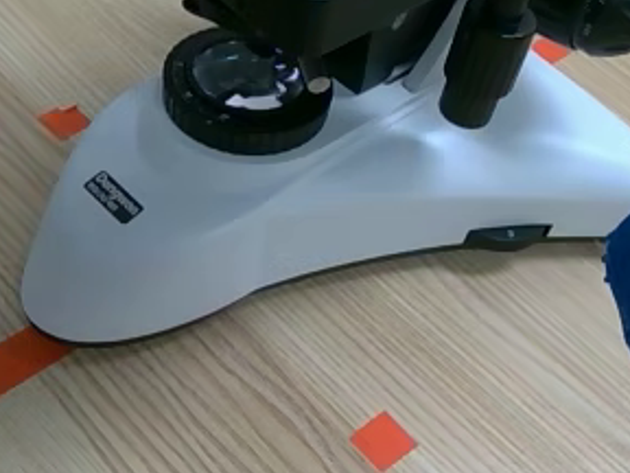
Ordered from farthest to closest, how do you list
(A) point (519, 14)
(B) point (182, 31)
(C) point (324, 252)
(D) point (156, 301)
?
(B) point (182, 31) → (C) point (324, 252) → (D) point (156, 301) → (A) point (519, 14)

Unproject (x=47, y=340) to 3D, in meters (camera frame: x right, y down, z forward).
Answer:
(-0.104, 0.040, 0.340)

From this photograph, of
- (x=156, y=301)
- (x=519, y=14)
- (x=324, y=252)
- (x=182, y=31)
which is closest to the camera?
(x=519, y=14)

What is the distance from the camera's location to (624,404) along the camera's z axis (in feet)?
1.19

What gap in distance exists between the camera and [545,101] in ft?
1.28

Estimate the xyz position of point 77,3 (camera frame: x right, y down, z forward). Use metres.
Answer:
(-0.131, -0.129, 0.477)

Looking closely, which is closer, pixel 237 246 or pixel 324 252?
pixel 237 246

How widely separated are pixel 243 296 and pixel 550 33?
15.6 centimetres

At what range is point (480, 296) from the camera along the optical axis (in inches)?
15.31

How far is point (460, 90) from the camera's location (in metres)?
0.32

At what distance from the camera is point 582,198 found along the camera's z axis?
384mm

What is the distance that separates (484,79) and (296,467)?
0.16 m

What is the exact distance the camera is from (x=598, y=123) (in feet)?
1.30

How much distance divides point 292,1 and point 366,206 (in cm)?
15.6

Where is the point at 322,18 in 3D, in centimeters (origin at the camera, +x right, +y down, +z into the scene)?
(0.2, -5.0, 19.8)

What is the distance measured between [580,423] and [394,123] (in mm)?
146

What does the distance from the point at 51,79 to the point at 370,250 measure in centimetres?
19.1

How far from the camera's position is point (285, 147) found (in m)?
0.32

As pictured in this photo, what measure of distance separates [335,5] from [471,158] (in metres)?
0.18

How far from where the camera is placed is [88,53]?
452mm

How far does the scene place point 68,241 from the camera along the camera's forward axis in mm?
315

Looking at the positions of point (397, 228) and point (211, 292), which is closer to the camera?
point (211, 292)

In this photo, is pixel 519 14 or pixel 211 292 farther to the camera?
pixel 211 292
